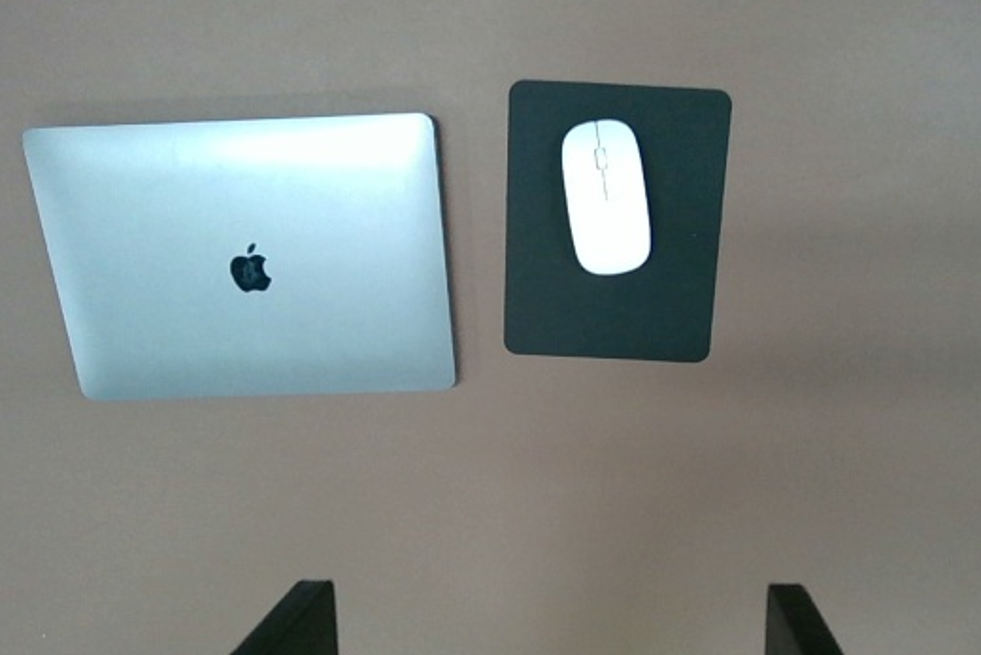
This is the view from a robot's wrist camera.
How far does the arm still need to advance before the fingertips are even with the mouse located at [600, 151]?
15 in
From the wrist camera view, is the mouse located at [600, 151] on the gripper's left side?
nope
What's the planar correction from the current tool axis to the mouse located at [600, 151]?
right 1 in, then up 7 in
